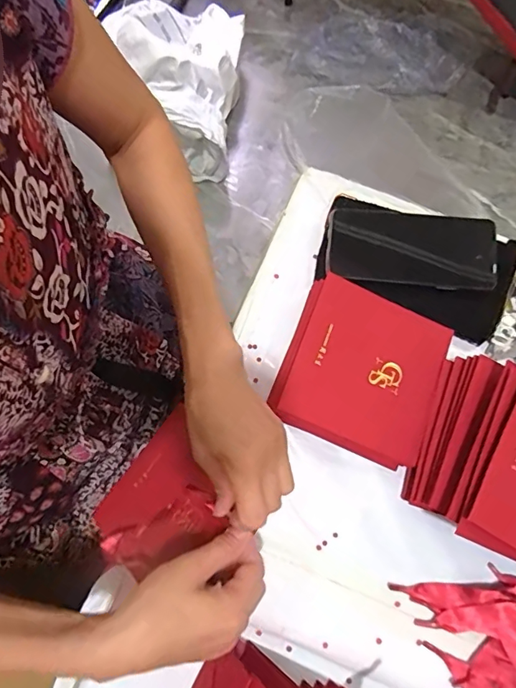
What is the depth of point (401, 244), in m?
0.469
